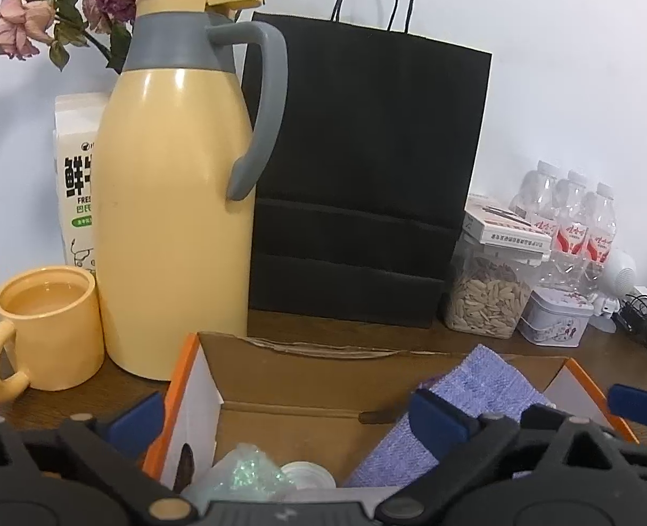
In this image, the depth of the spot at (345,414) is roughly 307 millimetres.
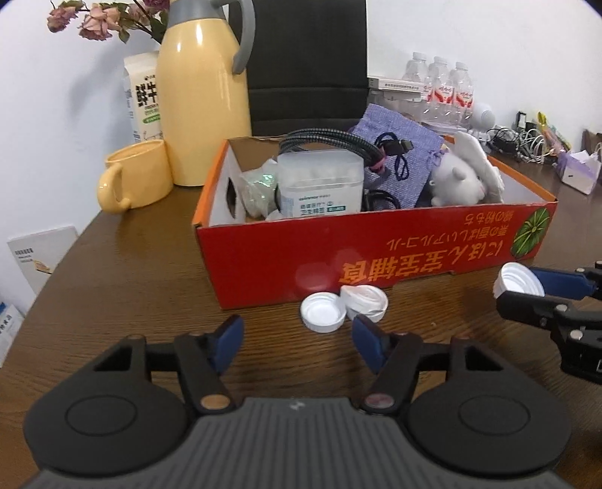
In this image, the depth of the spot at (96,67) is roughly 430 millimetres.
